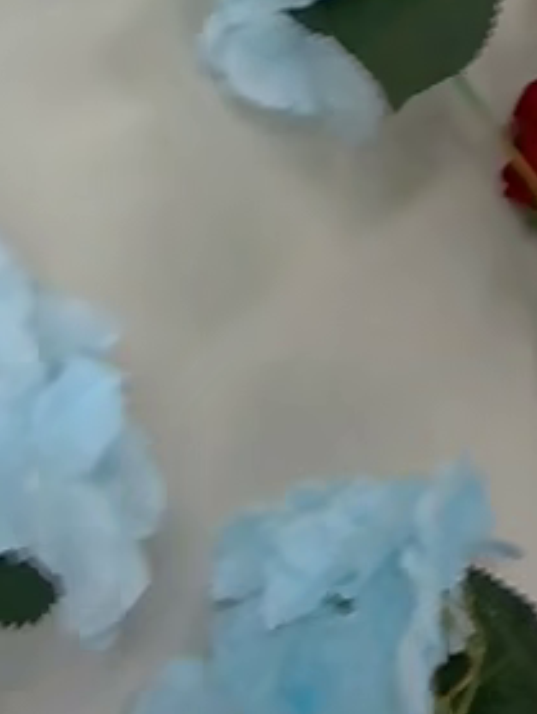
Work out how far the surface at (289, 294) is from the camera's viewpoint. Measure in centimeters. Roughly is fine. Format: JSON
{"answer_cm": 41}
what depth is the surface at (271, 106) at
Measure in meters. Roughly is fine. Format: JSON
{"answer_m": 0.41}
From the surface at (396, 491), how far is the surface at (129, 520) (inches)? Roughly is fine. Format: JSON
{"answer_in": 4}
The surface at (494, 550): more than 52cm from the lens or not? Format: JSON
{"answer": false}
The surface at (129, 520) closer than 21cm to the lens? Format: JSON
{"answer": false}
